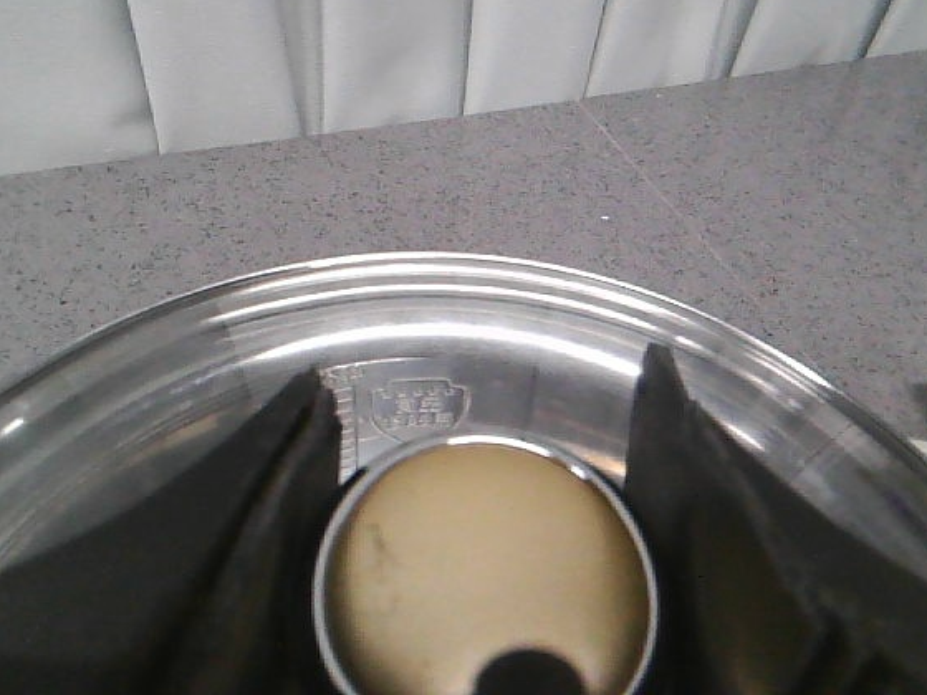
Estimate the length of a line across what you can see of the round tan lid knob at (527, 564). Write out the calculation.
Real size ≈ 4.0 cm
Edge pixels: (317, 564), (651, 564)
Size in the image = 651 - 317 = 334 px
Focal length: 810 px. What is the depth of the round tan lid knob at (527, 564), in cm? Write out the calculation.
Depth = focal length · real size / size in the image = 810 · 4.0 / 334 = 9.7 cm
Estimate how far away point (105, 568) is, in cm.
7.0
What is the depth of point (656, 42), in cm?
57.9
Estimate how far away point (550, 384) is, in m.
0.210
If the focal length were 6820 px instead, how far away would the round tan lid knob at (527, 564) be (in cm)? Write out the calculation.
Depth = focal length · real size / size in the image = 6820 · 4.0 / 334 = 81.7 cm
